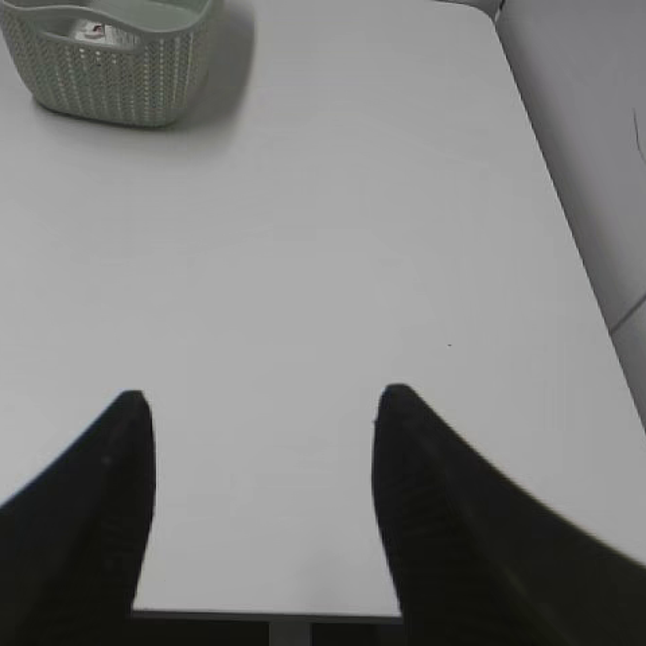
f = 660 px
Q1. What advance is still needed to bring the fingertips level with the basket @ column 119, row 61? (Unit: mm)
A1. 373 millimeters

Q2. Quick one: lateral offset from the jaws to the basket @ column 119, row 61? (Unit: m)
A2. 0.09 meters left

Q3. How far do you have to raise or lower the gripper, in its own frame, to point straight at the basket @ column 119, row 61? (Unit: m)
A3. 0.03 meters up

